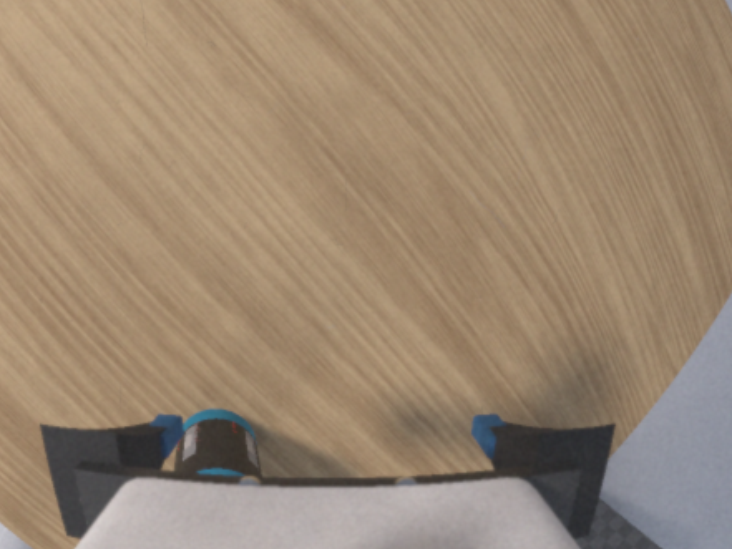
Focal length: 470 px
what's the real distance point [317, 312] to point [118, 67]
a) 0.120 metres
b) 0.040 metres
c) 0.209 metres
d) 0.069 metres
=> c)
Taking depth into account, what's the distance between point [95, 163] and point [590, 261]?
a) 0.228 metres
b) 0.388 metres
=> b)
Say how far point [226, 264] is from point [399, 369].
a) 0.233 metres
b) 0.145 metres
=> b)
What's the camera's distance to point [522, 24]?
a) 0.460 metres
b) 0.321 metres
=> b)
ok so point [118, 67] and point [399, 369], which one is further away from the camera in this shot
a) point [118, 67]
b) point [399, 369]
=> b)
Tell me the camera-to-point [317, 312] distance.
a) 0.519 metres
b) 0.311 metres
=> b)
